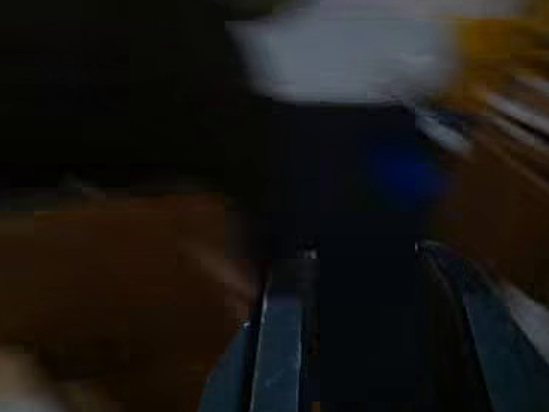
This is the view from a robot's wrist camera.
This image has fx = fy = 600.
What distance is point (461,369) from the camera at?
3.1 inches.
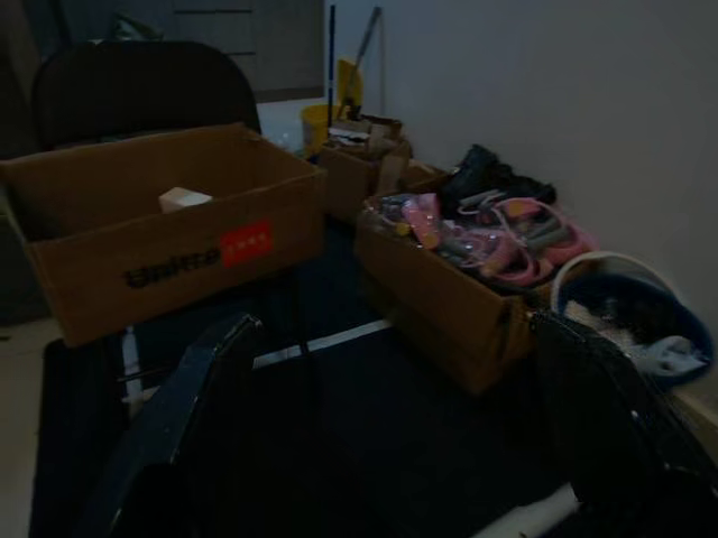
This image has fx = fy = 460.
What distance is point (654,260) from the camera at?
40.0 inches.
